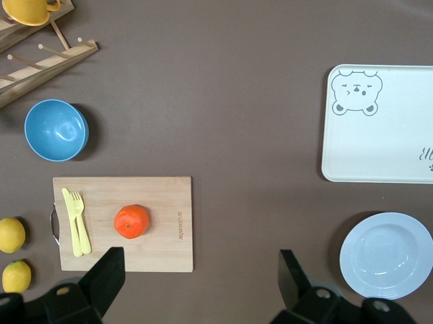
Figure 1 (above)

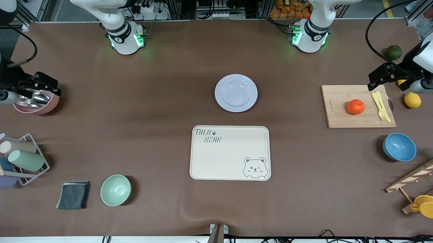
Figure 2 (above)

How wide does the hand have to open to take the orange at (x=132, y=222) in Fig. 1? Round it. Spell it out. Eight centimetres
